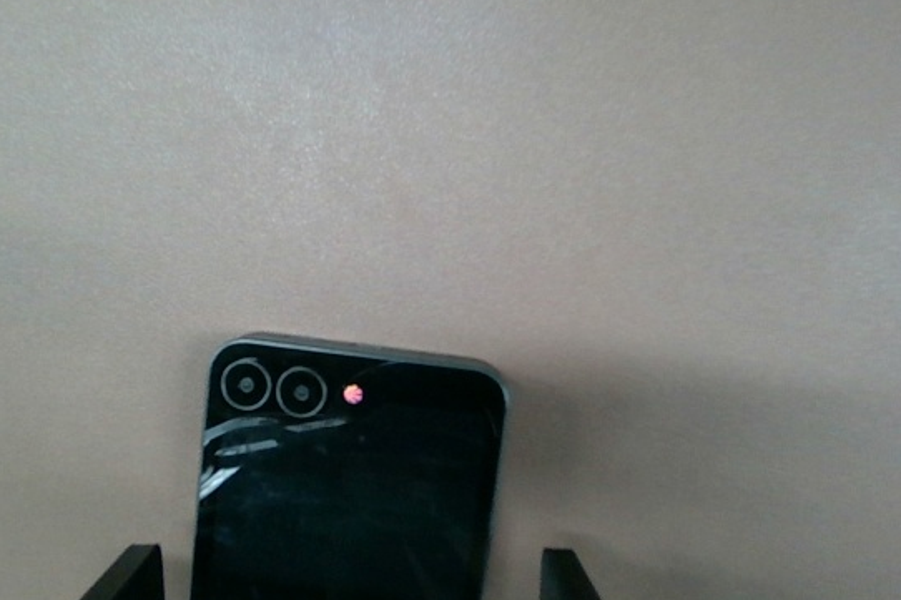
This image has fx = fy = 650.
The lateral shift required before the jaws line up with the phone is 1 millimeter to the left.
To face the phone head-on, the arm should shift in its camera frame up.
